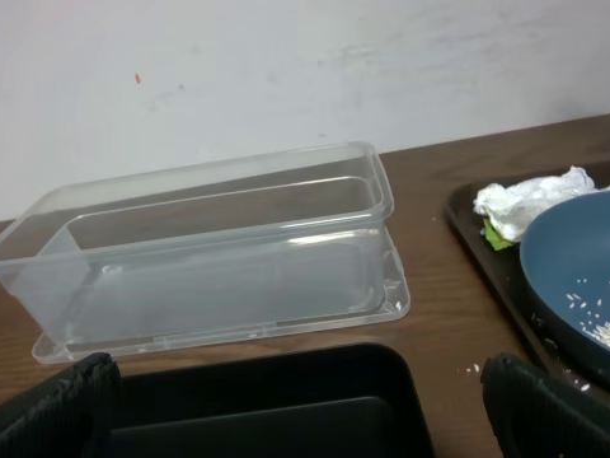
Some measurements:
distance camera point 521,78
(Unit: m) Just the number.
0.568
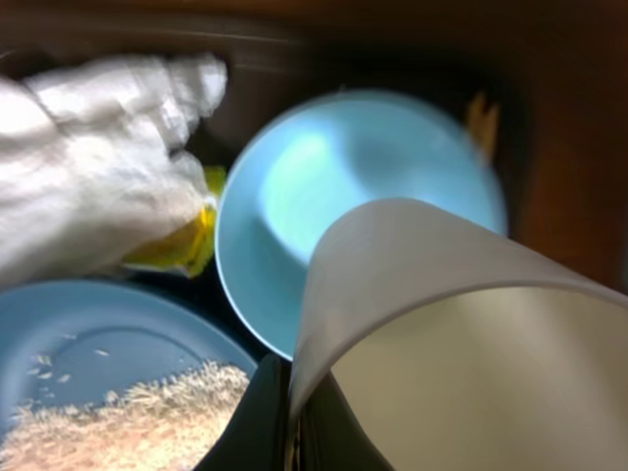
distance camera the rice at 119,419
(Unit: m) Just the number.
0.236
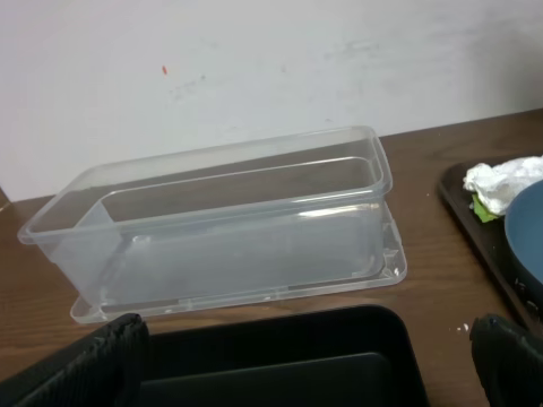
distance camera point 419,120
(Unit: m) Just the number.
0.577
